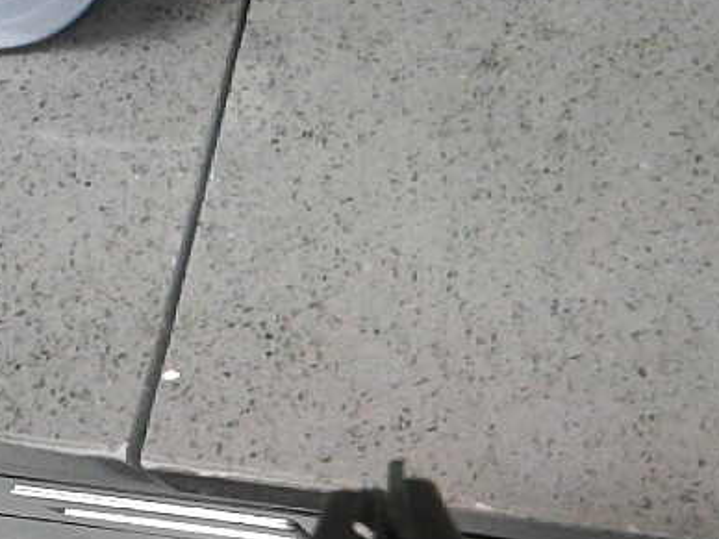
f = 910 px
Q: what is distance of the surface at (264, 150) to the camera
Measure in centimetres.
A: 29.2 cm
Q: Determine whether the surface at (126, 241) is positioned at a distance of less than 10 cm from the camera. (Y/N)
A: N
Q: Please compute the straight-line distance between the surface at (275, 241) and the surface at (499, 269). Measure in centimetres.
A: 6.8 cm
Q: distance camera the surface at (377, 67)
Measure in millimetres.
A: 301 mm
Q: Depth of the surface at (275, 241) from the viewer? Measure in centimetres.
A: 27.8 cm
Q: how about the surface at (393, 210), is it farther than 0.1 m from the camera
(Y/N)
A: Y
